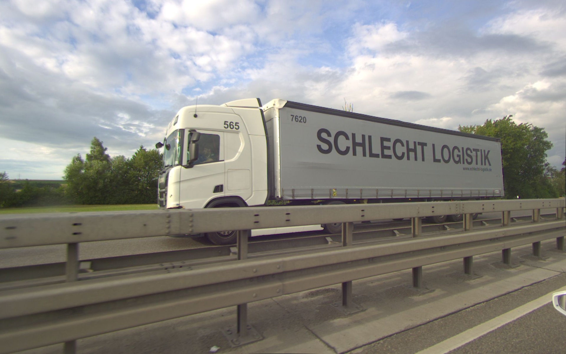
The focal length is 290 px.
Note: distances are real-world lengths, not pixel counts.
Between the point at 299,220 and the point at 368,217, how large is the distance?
954mm

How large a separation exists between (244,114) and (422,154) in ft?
26.0

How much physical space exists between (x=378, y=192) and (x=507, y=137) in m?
32.2

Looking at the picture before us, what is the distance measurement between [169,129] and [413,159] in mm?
9129

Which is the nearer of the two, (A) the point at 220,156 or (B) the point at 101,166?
(A) the point at 220,156

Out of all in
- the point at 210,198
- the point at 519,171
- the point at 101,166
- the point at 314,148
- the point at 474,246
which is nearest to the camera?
the point at 474,246

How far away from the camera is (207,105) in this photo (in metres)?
7.60

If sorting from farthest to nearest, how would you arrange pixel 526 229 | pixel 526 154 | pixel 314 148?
pixel 526 154 → pixel 314 148 → pixel 526 229

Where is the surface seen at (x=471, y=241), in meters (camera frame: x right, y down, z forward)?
(2.75, 0.88, 4.28)

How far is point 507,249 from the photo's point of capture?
6497mm

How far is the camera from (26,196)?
58493mm

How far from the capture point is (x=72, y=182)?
63389mm

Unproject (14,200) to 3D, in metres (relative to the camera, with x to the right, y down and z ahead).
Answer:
(-53.90, 4.12, 57.66)

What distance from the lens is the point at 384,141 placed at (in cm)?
1081

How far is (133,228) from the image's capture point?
36.3 ft

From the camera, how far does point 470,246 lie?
4.13 metres

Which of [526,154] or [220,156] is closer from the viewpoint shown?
[220,156]

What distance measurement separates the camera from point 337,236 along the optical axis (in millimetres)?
8639

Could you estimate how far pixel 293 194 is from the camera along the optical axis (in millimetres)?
8643

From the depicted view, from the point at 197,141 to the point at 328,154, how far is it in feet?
13.6

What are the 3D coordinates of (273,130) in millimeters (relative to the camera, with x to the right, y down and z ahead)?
(-345, -1372, 8609)

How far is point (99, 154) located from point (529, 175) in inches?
3302

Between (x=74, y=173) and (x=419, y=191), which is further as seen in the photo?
(x=74, y=173)
